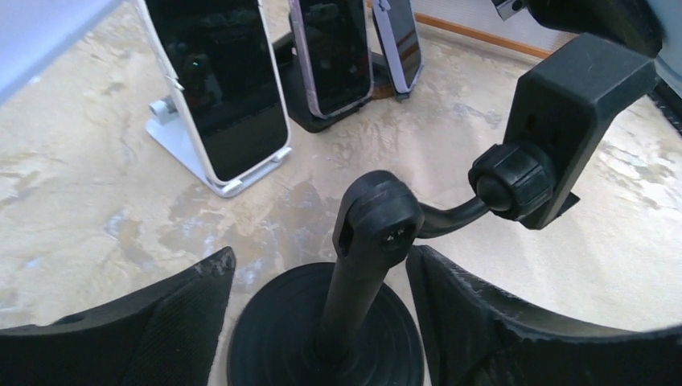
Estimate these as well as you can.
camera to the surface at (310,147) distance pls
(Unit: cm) 31
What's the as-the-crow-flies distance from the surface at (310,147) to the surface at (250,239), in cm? 11
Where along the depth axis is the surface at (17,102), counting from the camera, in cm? 30
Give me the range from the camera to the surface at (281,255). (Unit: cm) 24
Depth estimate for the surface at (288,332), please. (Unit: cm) 20
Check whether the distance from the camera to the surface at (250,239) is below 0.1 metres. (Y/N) N.
